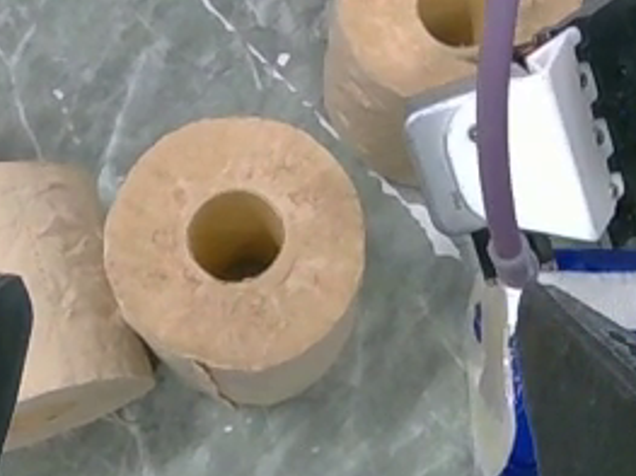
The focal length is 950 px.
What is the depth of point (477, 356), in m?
0.45
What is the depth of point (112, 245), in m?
0.40
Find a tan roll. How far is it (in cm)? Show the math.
Pixel: (238, 218)
Edges: (151, 347), (336, 162)
Span in pixels = √((336 − 151)² + (347 − 162)²) = 262 px
Actual span ≈ 11.0 cm
Depth = focal length × actual span ÷ span in pixels = 950 × 11.0 ÷ 262 = 39.9 cm
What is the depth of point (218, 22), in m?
0.55
